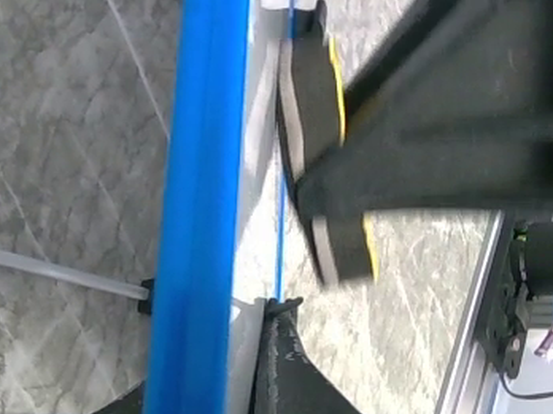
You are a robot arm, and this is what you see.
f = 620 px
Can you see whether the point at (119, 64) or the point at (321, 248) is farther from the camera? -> The point at (119, 64)
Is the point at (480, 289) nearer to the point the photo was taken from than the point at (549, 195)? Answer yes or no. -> No
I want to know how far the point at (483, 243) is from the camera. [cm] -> 49.2 cm
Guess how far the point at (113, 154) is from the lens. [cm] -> 24.4 cm
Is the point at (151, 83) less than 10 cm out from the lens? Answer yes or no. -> No
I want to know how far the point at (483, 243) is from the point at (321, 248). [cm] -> 34.8 cm
